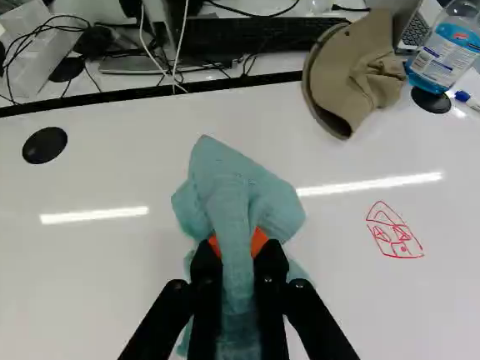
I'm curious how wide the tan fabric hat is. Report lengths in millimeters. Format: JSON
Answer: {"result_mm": 216}
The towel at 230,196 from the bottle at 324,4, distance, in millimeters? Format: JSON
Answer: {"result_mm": 678}
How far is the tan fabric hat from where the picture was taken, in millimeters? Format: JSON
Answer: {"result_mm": 414}
